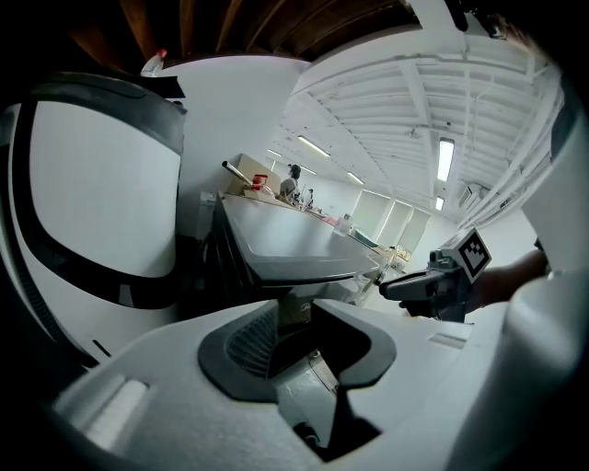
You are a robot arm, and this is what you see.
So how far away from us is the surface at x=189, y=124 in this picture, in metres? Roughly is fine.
0.9 m
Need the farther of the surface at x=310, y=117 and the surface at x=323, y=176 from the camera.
the surface at x=323, y=176
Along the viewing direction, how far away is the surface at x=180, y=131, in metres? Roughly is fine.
0.2 m
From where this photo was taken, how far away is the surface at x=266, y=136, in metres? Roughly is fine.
1.4 m
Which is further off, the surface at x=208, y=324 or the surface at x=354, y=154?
the surface at x=354, y=154
